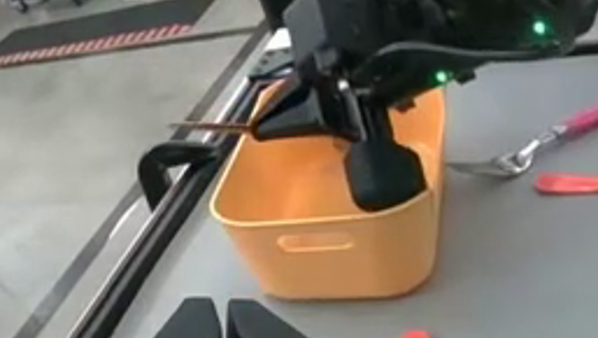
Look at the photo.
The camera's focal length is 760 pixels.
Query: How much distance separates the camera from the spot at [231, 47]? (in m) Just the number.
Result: 3.311
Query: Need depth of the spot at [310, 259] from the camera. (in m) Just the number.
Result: 0.474
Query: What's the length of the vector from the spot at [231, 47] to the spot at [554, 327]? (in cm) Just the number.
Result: 295.5
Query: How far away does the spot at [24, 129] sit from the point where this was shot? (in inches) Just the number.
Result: 125.0
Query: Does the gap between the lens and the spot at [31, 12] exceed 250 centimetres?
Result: Yes
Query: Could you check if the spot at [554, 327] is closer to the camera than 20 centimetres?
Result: No
